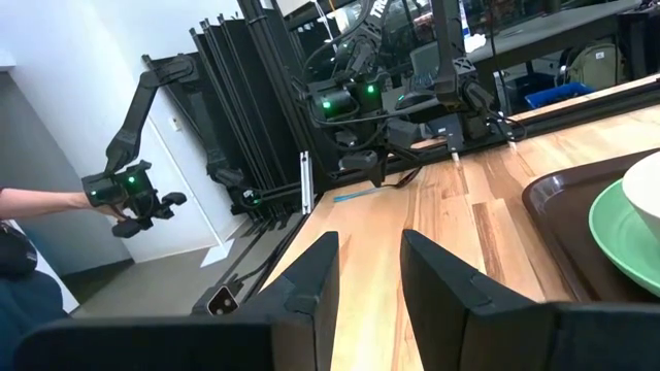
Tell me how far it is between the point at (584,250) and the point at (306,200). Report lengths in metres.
0.521 meters
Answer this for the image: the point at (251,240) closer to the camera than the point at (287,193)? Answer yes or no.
no
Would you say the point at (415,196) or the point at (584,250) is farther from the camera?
the point at (415,196)
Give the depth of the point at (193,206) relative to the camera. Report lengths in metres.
2.876 meters
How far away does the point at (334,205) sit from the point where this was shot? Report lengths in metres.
0.707 meters
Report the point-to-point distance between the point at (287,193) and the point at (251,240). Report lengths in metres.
2.248 meters
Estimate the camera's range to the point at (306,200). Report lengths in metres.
0.747 meters
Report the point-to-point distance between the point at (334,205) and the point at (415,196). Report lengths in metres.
0.179 meters
